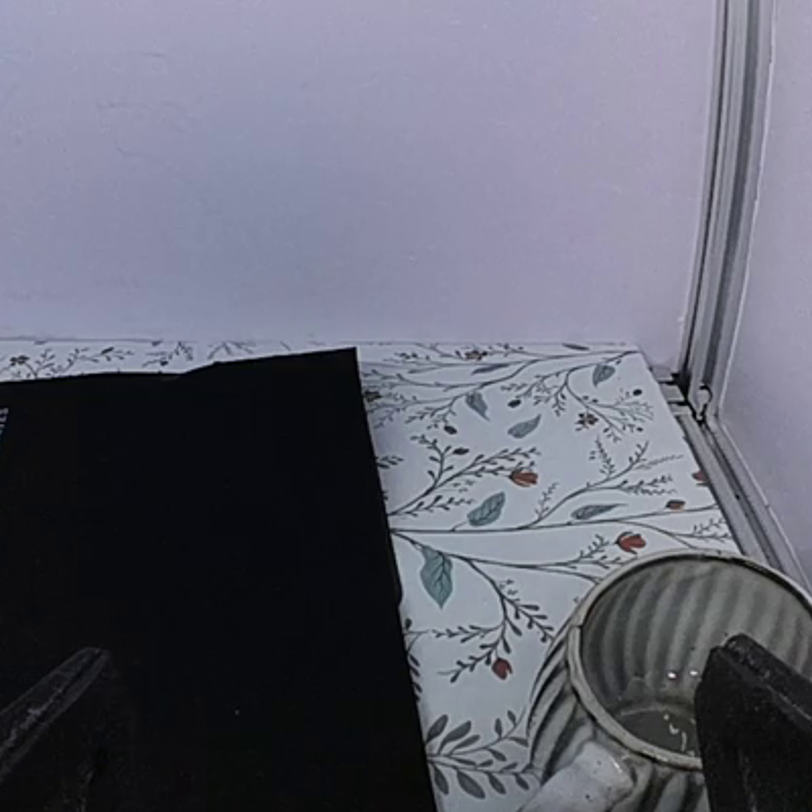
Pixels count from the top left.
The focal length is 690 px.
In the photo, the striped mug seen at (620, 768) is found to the right of the gripper.
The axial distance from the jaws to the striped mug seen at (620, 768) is 0.9 in.
